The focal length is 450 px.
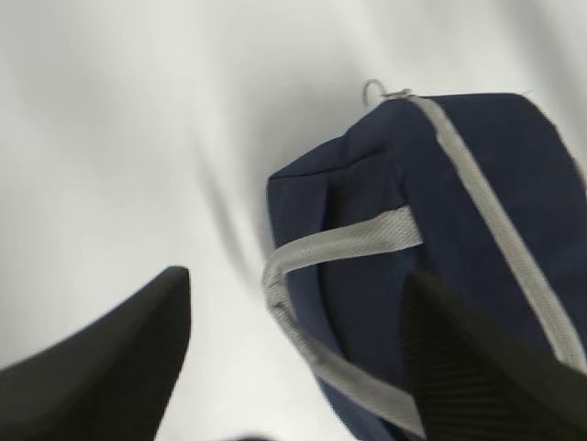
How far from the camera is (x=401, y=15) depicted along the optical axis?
44.3 cm

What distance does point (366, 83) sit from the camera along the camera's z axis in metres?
0.428

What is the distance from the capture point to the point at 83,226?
0.363 m

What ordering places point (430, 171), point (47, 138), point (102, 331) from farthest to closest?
1. point (47, 138)
2. point (430, 171)
3. point (102, 331)

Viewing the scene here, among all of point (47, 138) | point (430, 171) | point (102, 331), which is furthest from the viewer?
point (47, 138)

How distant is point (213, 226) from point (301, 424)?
0.188m

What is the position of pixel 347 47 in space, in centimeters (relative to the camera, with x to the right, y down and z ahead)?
(5.0, -15.0, 42.9)

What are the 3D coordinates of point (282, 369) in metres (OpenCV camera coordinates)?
(-0.010, 0.143, 0.394)

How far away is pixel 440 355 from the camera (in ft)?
0.316

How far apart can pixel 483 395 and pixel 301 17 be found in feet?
1.311

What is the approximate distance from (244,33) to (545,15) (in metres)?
0.316

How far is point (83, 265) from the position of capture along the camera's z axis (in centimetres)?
36.0

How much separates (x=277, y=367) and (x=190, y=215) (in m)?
0.152

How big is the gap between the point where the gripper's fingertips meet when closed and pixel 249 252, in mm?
277

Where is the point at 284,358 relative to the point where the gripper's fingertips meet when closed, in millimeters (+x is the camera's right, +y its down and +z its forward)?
(-11, 98, 276)

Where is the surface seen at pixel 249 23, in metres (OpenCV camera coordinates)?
(-0.040, -0.163, 0.406)

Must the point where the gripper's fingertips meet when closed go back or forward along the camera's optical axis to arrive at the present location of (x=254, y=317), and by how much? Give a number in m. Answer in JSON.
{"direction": "forward", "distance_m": 0.273}

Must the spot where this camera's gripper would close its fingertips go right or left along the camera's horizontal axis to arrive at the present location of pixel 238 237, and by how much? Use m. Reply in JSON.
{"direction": "left", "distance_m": 0.051}

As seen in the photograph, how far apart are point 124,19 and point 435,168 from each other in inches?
12.00

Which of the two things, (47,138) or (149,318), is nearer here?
(149,318)

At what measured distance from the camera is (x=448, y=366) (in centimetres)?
9.2

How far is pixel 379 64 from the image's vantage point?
1.423 feet

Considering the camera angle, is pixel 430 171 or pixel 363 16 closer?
pixel 430 171

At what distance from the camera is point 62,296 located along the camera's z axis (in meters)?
0.355

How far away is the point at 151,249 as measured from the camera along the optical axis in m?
0.376

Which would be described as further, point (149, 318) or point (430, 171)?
point (430, 171)

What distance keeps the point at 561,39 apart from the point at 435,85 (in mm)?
154
